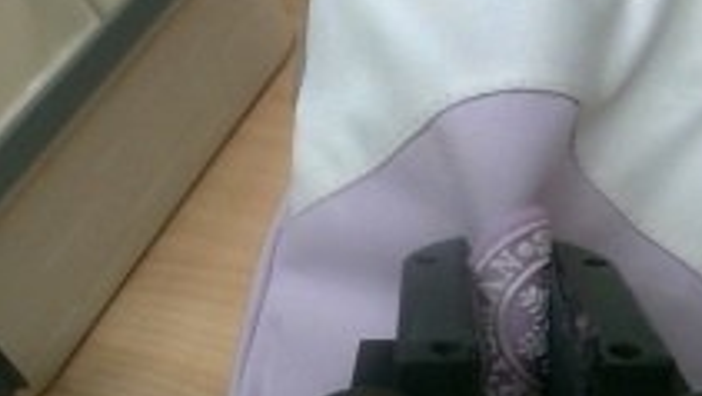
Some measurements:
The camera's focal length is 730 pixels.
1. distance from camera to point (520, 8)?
107 millimeters
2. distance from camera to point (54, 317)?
303 millimeters
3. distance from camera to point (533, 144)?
105 millimeters
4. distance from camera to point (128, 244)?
328 millimeters
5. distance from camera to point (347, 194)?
125 millimeters
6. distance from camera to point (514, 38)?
107 millimeters
